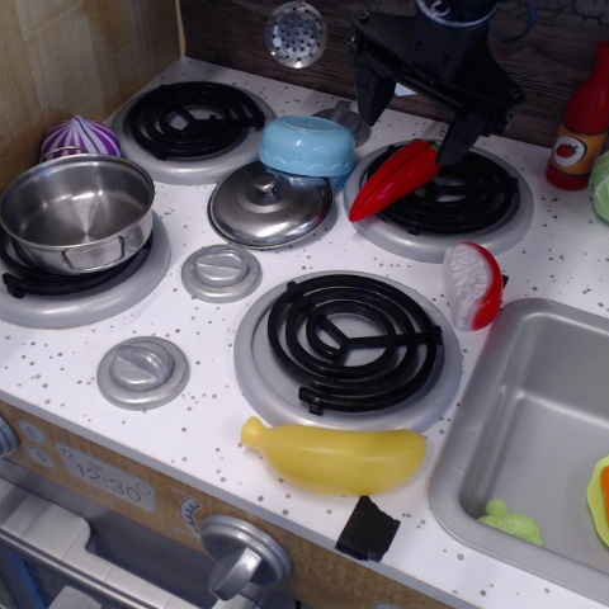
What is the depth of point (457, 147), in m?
0.440
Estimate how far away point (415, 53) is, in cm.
40.2
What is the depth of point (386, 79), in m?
0.447
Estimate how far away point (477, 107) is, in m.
0.415
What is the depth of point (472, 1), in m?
0.355
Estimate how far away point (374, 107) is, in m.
0.459
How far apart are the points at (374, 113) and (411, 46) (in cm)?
7.2
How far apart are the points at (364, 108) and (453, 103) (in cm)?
5.8
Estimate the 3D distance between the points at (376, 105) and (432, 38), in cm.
7.7
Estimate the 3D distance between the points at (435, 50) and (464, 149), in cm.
6.7
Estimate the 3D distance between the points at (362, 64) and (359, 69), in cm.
0.5
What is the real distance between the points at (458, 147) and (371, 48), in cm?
7.4
